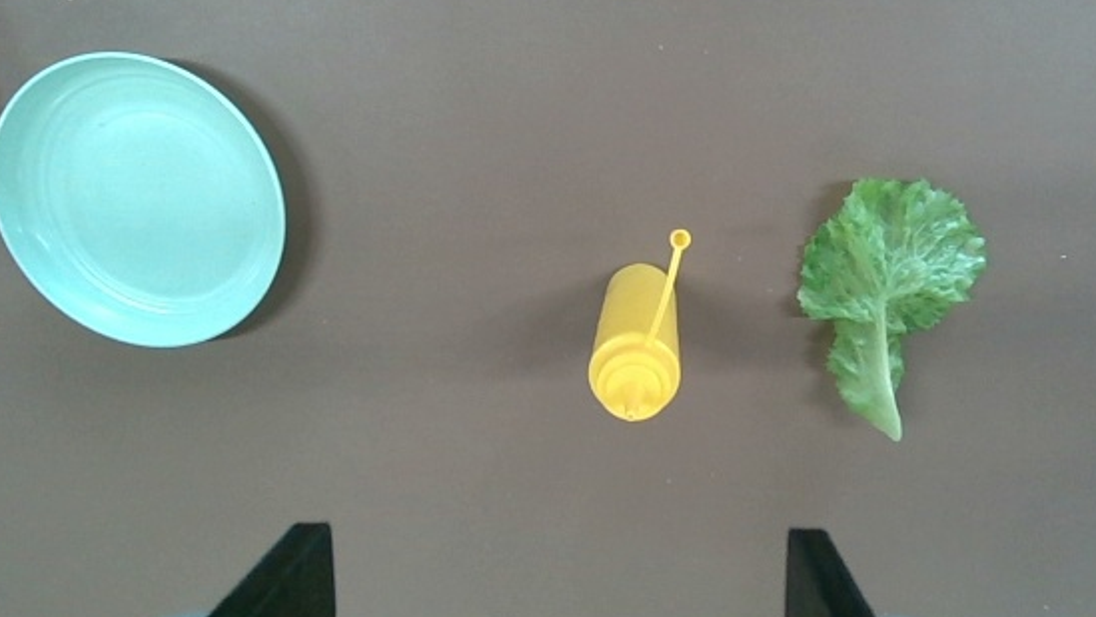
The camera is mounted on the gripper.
Query: A vertical line starts at the photo's centre and slides sideways. To reach a side edge without ever crossing the green lettuce leaf, which way should it slide, left or right?
Result: left
Query: If the yellow squeeze bottle located at (x=637, y=336) were turned to face toward the green lettuce leaf, which way would it face in the image, left or right?
Result: right
Query: If you ran np.flipud on the photo, which side would the mint-green plate located at (x=130, y=182) appear on, right or left?
Result: left
